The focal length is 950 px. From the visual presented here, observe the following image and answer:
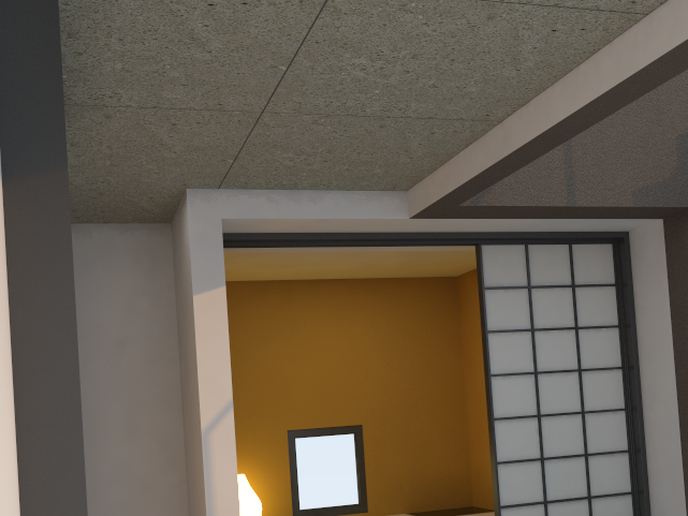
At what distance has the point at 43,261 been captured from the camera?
1.66 m

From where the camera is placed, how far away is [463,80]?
135 inches

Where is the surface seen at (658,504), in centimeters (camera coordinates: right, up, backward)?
(189, -148, -547)

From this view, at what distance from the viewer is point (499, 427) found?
216 inches

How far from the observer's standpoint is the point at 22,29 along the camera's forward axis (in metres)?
1.72

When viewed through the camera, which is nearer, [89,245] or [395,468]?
[89,245]

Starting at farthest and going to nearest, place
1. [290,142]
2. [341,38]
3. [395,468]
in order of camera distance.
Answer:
[395,468], [290,142], [341,38]

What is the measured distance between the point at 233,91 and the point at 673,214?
2.97 meters

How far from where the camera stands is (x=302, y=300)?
8.09 meters

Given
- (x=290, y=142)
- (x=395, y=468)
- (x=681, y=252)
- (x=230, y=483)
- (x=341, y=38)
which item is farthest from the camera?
(x=395, y=468)

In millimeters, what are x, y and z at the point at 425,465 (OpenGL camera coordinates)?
(709, -1806, -8124)

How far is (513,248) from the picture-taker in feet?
18.7

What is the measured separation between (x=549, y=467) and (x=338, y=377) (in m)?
2.84

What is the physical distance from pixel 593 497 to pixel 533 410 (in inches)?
25.8

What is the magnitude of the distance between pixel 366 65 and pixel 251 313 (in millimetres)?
4905

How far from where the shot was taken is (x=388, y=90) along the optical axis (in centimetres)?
350

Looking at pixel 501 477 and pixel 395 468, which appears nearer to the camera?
pixel 501 477

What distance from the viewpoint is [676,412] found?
209 inches

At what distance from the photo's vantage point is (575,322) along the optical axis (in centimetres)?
572

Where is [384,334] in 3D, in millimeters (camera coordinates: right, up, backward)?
(355, -662, -8232)

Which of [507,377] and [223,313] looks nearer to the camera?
[223,313]

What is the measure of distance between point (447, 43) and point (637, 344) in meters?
3.23

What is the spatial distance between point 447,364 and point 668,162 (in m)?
3.59
